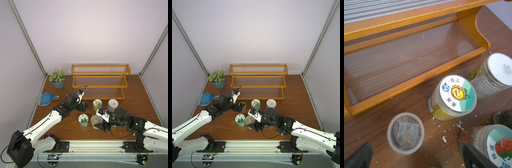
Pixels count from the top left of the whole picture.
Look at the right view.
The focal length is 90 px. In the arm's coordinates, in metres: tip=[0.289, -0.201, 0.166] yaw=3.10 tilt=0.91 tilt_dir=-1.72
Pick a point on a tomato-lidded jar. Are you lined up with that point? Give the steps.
Tomato-lidded jar: at (506, 147)
Going straight down, the gripper lands at: (409, 141)
Error right in the picture ≈ 0.170 m
Error up in the picture ≈ -0.009 m
Picture right, in the arm's axes = (cos(yaw), sin(yaw)) = (cos(3.10), sin(3.10)) = (-0.999, 0.042)
Picture up, in the arm's axes = (-sin(yaw), cos(yaw)) = (-0.042, -0.999)
Move = error right * picture right + error up * picture up = 0.170 * (-0.999, 0.042) + (-0.009) * (-0.042, -0.999) = (-0.169, 0.016) m
Target = tip + move = (0.289, -0.201) + (-0.169, 0.016) = (0.120, -0.185) m
Distance to move = sqrt((-0.169)^2 + 0.016^2) = 0.170 m
Lined up (within 0.02 m)? 0.170 >= 0.02, so no
